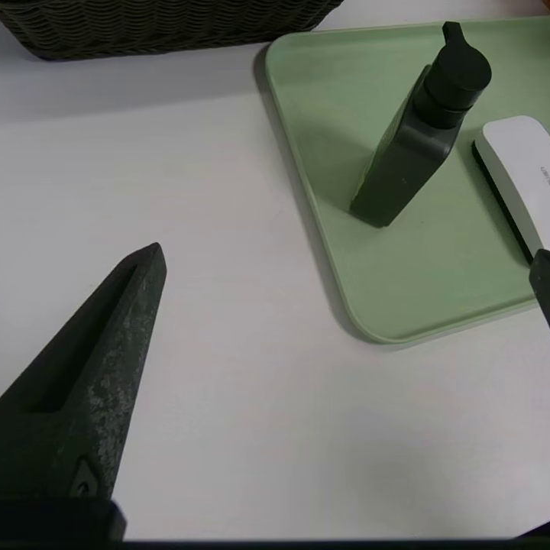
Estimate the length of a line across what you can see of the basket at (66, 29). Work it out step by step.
True span ≈ 21.9 cm
Edge pixels: (9, 30), (307, 30)
Span in pixels = 307 - 9 = 298 px
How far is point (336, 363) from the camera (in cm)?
33.4
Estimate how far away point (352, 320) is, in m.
0.338
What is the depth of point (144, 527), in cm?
27.7
